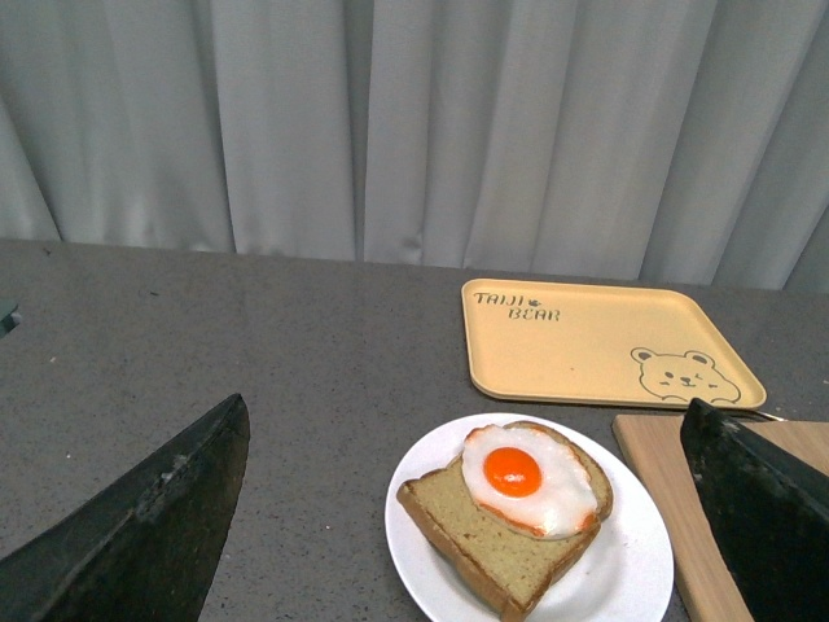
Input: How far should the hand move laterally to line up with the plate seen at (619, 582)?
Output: Right by 12.6 cm
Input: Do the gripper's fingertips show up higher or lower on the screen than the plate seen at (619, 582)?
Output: Higher
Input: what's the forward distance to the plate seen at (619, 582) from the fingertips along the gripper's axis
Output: 12.8 cm
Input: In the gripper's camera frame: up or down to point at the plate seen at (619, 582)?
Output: Down
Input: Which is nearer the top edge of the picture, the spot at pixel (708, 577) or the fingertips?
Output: The fingertips
